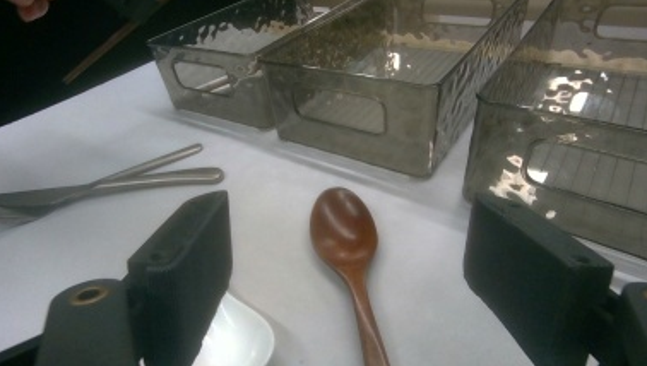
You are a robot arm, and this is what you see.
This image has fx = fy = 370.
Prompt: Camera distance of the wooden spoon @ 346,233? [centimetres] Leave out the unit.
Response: 22

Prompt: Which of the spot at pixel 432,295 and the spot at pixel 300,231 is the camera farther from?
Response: spot at pixel 300,231

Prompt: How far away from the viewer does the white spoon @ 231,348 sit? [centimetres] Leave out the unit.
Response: 19

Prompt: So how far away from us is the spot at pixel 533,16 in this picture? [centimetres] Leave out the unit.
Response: 41

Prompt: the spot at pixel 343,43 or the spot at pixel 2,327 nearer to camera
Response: spot at pixel 2,327

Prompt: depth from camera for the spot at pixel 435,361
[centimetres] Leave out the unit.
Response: 18

